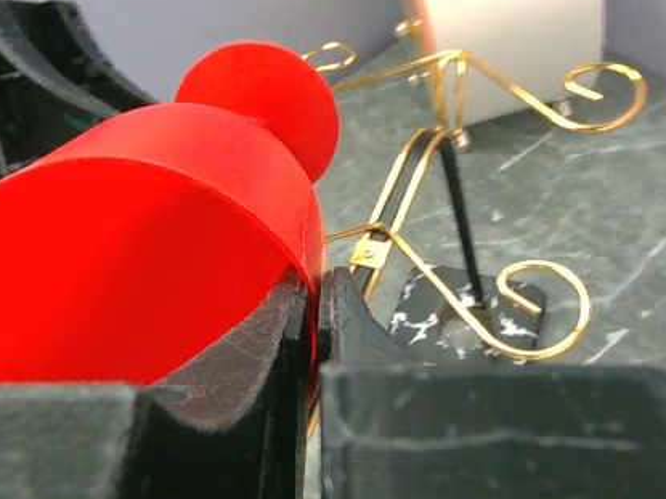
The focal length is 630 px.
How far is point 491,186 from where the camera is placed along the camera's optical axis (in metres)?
0.71

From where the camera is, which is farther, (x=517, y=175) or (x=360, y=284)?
(x=517, y=175)

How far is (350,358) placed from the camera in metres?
0.09

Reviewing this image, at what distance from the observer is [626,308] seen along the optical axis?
59.7cm

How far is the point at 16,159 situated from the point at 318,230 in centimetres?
18.6

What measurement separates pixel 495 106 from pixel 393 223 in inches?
13.60

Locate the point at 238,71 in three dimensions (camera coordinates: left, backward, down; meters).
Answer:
(0.041, -0.268, -0.077)

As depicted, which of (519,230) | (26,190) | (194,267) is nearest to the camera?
(26,190)

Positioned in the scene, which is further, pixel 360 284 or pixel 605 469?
pixel 360 284

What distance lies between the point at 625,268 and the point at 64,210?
1.912 ft

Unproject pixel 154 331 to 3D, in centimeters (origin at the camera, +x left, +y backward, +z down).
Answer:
(5.0, -18.0, 2.3)

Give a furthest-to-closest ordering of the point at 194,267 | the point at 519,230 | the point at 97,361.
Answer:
the point at 519,230, the point at 194,267, the point at 97,361

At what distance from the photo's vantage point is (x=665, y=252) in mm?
615

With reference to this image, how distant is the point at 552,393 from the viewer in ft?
0.11

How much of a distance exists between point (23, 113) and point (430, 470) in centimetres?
29.4

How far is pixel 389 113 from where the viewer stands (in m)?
0.82

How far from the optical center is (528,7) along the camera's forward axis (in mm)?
569

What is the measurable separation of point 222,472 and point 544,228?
662mm

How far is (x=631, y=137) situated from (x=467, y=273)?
0.27m

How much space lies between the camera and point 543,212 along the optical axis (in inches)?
26.66

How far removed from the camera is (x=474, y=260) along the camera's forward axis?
1.934 feet

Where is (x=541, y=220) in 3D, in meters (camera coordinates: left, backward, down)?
(-0.224, -0.673, -0.031)

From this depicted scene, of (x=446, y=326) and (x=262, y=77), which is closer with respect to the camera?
(x=262, y=77)
